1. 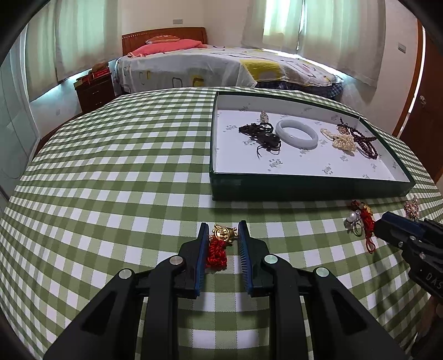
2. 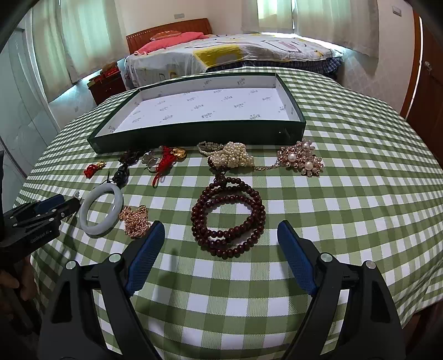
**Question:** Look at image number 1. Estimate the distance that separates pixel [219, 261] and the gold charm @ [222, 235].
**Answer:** 20 millimeters

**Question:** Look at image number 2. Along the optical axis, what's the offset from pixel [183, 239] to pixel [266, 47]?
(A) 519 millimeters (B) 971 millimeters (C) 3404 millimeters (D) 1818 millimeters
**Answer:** A

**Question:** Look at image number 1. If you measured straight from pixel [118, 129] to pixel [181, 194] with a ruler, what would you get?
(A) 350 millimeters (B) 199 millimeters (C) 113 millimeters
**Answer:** B

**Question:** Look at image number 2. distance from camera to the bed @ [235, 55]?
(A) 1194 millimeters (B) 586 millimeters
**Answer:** B

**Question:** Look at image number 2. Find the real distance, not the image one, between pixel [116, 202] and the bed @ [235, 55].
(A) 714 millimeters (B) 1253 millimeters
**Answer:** A

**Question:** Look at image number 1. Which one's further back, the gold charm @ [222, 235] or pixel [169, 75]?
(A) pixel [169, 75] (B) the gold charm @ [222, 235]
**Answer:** A

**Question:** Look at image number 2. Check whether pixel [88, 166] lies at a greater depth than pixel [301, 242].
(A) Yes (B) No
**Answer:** A

